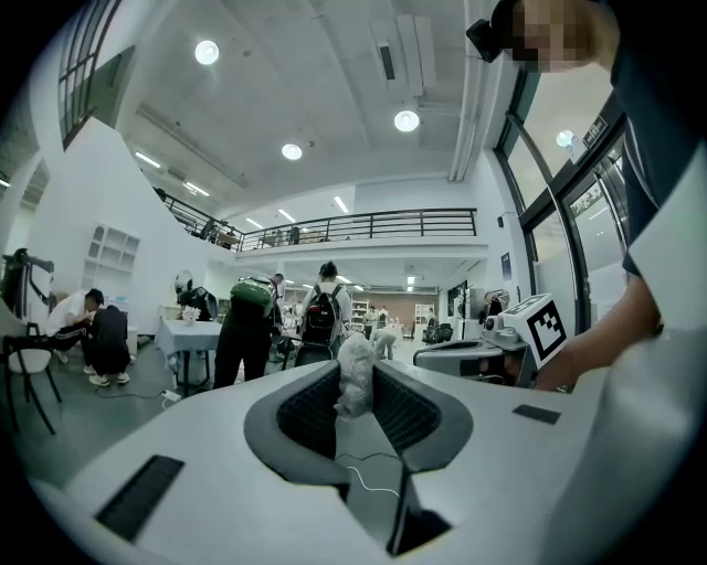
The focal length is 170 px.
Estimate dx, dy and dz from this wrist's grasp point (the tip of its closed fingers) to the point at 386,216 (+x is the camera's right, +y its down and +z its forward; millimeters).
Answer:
(1068, -2088, 5123)

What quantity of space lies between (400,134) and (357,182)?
2329 mm

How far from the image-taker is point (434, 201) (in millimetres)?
4876

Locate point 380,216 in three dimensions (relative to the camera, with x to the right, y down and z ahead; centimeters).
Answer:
(90.3, -205.2, 529.3)

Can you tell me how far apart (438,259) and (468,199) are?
2454mm

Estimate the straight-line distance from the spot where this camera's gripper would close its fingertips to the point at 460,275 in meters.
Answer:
7.244

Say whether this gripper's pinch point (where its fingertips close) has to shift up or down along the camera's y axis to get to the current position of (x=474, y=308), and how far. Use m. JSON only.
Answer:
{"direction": "down", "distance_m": 0.690}

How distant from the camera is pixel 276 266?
19.610ft

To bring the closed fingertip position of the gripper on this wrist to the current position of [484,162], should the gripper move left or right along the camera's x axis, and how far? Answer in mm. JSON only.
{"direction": "right", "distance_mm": 3505}

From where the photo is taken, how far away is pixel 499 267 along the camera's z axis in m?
3.171

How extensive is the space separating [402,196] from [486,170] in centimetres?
272.9

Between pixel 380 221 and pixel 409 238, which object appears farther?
pixel 380 221

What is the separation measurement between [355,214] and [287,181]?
3753 millimetres

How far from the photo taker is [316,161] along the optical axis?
5942 mm

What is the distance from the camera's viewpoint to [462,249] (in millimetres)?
4056

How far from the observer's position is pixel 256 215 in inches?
333.15

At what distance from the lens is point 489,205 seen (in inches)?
135.20

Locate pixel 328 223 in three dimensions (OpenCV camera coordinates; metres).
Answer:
(-0.871, -1.968, 5.729)

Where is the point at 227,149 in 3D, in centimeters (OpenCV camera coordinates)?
(-474.1, -487.5, 443.2)

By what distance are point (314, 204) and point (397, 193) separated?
165.17 inches

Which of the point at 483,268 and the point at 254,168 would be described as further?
the point at 254,168

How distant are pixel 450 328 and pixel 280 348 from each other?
5568 mm

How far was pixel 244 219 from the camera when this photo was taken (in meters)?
8.723

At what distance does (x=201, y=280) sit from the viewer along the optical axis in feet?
12.752

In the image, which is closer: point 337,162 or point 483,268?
point 483,268

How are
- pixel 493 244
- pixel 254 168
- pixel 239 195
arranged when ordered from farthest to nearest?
pixel 239 195 → pixel 254 168 → pixel 493 244

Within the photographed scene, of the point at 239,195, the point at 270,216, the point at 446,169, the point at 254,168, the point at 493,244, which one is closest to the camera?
the point at 493,244
